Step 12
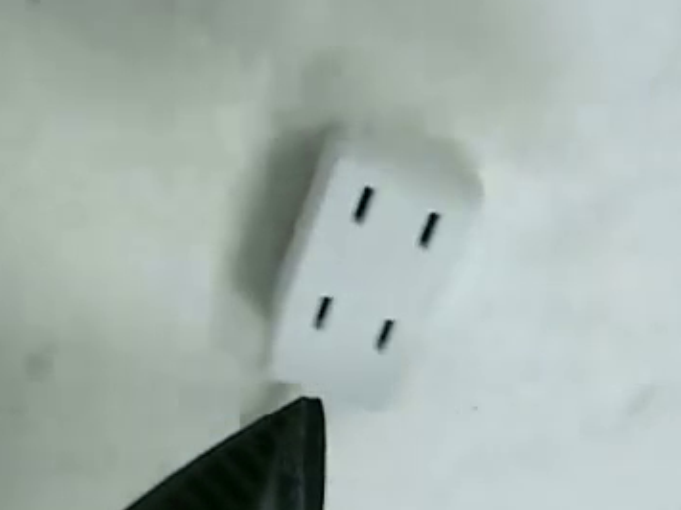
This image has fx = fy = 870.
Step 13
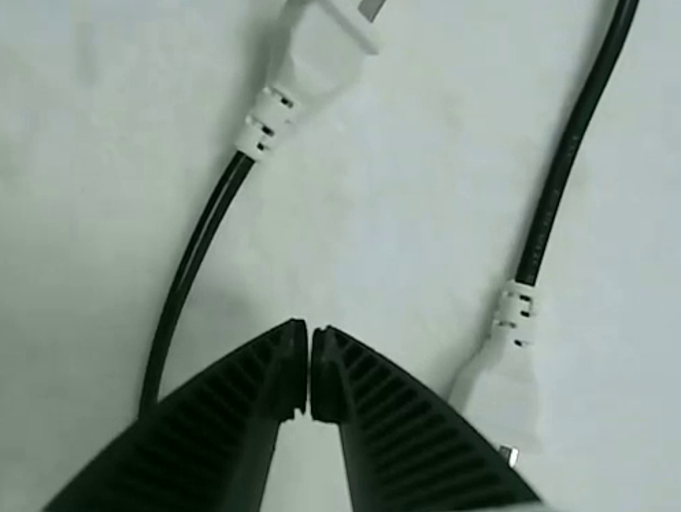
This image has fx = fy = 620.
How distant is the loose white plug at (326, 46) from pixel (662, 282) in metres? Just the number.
0.108
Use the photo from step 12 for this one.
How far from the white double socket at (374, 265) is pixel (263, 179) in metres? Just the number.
0.028
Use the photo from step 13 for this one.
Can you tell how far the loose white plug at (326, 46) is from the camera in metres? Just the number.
0.137
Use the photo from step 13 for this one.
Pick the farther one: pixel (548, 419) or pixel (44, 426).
pixel (548, 419)
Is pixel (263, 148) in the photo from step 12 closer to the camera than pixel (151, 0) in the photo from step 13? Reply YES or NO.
NO
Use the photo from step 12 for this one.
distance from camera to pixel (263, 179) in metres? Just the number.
0.177
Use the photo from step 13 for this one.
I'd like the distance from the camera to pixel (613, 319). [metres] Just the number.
0.167
